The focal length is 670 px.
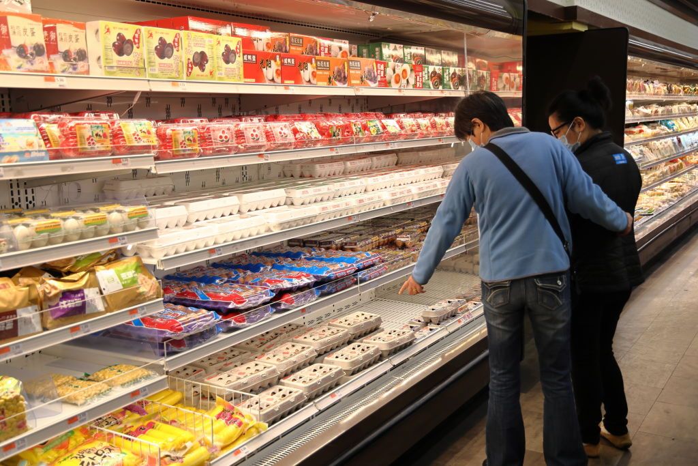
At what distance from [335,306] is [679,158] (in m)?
7.63

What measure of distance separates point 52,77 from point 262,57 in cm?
104

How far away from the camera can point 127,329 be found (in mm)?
2471

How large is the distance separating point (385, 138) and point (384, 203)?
0.37m

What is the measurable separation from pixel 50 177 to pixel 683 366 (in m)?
4.10

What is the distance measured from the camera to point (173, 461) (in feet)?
7.18

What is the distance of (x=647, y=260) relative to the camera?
6.96 m

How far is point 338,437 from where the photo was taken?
8.81ft

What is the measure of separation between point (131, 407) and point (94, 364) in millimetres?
220

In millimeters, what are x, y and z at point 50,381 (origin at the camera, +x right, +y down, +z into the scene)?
(-1004, 497, 2246)

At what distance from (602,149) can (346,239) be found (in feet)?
5.07

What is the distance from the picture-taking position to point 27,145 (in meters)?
1.94

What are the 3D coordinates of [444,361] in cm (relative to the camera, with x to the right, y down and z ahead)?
(51, 69, 357)

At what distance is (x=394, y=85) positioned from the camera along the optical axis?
3.81 metres

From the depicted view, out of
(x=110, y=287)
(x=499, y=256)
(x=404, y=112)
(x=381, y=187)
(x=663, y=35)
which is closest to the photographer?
(x=110, y=287)

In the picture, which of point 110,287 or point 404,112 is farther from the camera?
point 404,112

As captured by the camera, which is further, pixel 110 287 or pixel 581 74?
pixel 581 74

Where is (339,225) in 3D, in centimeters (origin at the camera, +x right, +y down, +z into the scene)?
(-5, -4, 335)

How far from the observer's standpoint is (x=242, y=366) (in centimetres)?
299

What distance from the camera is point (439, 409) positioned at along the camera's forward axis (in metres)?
3.50

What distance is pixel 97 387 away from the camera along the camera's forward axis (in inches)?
85.4

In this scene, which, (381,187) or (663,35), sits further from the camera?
(663,35)

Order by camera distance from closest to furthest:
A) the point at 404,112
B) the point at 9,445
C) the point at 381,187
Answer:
the point at 9,445 → the point at 381,187 → the point at 404,112
